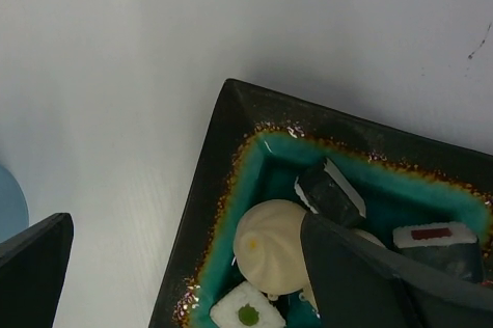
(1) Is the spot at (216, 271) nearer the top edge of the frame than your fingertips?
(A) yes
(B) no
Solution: B
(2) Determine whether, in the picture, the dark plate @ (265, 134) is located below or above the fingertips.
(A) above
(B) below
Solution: A
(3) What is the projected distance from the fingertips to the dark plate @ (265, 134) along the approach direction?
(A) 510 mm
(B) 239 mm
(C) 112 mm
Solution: C
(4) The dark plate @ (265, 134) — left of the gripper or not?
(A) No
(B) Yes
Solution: A
